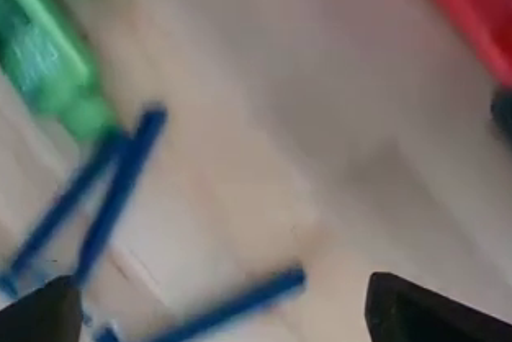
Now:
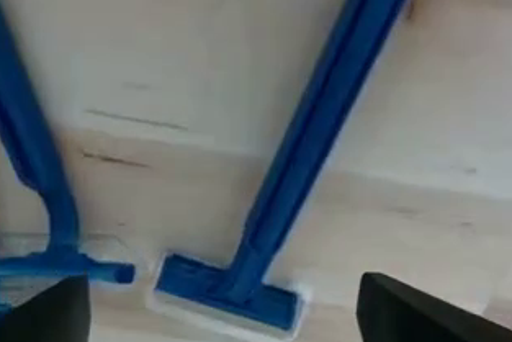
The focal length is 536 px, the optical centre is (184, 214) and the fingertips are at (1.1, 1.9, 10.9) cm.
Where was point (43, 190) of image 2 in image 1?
[83, 263]
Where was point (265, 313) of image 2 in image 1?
out of view
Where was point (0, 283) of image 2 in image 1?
[23, 276]
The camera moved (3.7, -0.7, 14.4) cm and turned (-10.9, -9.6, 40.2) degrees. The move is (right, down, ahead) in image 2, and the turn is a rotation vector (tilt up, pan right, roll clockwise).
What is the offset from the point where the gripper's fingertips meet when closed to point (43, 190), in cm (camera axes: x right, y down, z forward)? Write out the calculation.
Match in image 1: (83, 263)
Lens distortion: small
Corrected for the turn = (83, 263) rotated by (10.9, 9.6, -40.2) degrees = (188, 191)
Shift in x = 188 - 43 = 145 px
Pixels from centre = 188 - 184 = 4 px
Depth = (focal length × move right - pixels from centre × move ahead) / shift = (536 × 3.7 - 4 × 14.4) / 145 = (1983.2 - 57.6) / 145 = 1925.6 / 145 = 13.3 cm
Right of the camera = (x - centre x) × depth / focal length = (43 - 184) × 13.3 / 536 = -3.5 cm
Down from the camera = (y - centre y) × depth / focal length = (190 - 214) × 13.3 / 536 = -0.6 cm
From the fingertips = (right, down, depth) - fingertips = (-3.5, -0.6, 13.3) - (1.1, 1.9, 10.9) = (-4.6, -2.5, 2.4) cm
If I closed now, would that point be between the fingertips? no
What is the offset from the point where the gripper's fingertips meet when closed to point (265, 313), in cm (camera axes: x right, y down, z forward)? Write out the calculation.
Match in image 1: out of view, so can't triangulate
Estimated depth ≈ 15.0 cm
Right of the camera = (x - centre x) × depth / focal length = (265 - 184) × 15.0 / 536 = 2.3 cm
Down from the camera = (y - centre y) × depth / focal length = (313 - 214) × 15.0 / 536 = 2.8 cm
From the fingertips = (right, down, depth) - fingertips = (2.3, 2.8, 15.0) - (1.1, 1.9, 10.9) = (1.2, 0.9, 4.1) cm
If I closed now, would that point be between the fingertips? no
